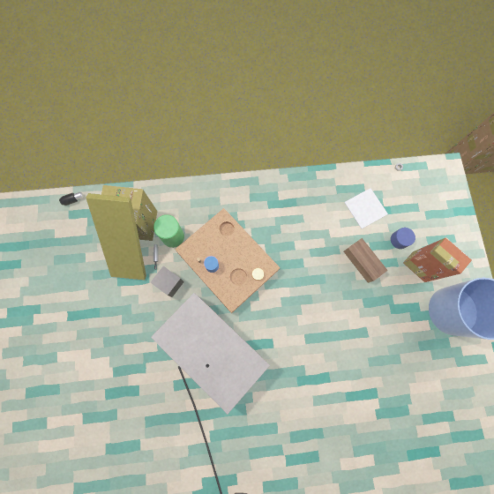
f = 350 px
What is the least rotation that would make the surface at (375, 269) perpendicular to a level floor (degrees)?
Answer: 90
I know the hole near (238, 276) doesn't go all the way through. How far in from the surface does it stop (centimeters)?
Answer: 0.8
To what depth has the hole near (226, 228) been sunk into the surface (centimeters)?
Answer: 1.1
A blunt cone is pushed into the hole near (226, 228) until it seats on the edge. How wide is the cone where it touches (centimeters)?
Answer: 2.6
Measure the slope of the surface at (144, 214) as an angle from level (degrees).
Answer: 90
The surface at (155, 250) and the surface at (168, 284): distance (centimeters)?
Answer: 8.1
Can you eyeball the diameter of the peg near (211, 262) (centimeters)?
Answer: 2.3
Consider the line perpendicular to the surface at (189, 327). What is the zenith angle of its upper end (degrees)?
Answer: 0
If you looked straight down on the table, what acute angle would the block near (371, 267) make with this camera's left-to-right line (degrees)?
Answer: 55
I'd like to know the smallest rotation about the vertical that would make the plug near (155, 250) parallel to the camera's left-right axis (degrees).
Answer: 88
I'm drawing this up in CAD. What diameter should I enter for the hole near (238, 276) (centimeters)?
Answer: 2.9
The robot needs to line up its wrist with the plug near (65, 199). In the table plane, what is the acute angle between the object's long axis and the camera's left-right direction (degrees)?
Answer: 22
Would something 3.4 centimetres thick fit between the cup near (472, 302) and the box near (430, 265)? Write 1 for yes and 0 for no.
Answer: 0
